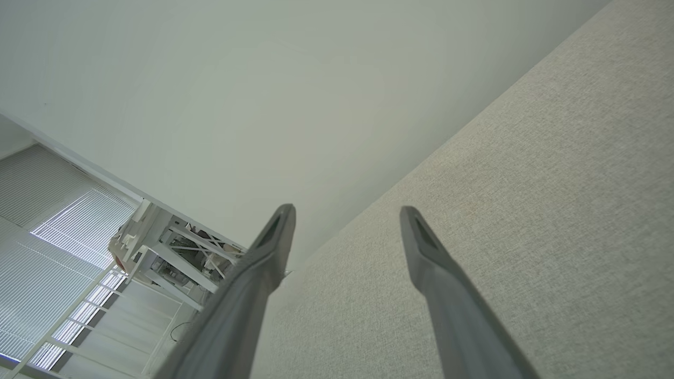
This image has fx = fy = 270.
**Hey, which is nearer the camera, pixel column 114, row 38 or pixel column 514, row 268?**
It looks like pixel column 514, row 268 is nearer.

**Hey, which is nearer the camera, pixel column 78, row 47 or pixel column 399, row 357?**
It looks like pixel column 399, row 357 is nearer.

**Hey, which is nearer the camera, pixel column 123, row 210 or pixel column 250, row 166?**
It looks like pixel column 250, row 166 is nearer.

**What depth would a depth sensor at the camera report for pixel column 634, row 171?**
Looks like 0.175 meters.

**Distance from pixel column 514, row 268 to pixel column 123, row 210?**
I get 3.988 meters.

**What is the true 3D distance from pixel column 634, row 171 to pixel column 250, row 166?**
roughly 0.696 meters

